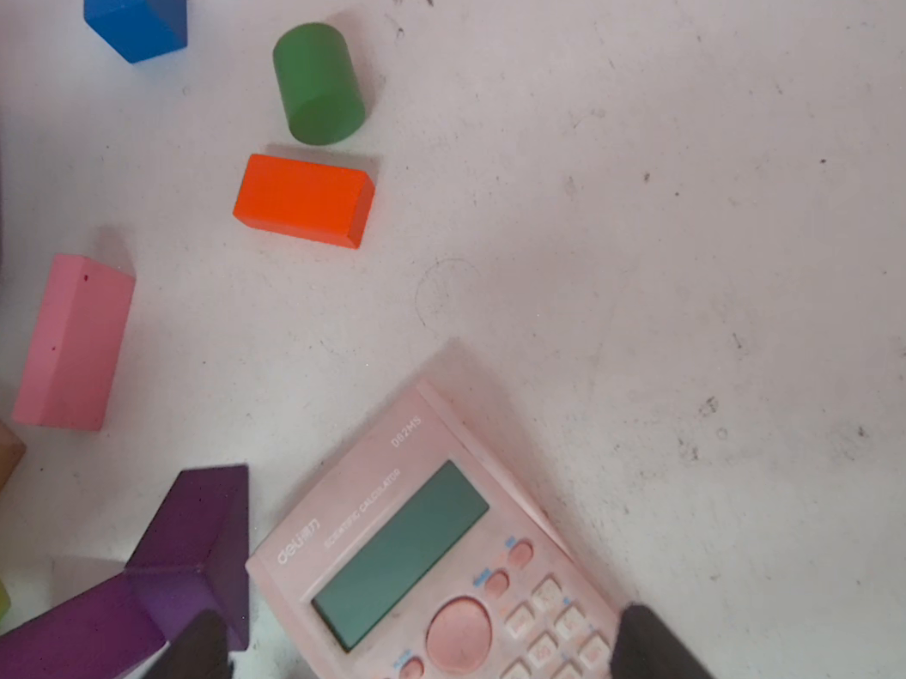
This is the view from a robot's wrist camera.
In top-left-origin pixel coordinates, is the y of the purple bar @ x=66, y=654 minus the y of the pink bar @ x=66, y=368 positive or negative?
Positive

One statement says the pink bar @ x=66, y=368 is right of the image centre; another says it is left. Which should be rejected, the second or the first?
The first

A crop window is centered on the purple bar @ x=66, y=654. To re-center it on the pink calculator @ x=427, y=590, which way should it slide, left or right?
Right

If you had to point to where the purple bar @ x=66, y=654 is, would you point left or right of centre?
Left

Which half of the photo should I crop off to remove the pink bar @ x=66, y=368, right or left?
Left

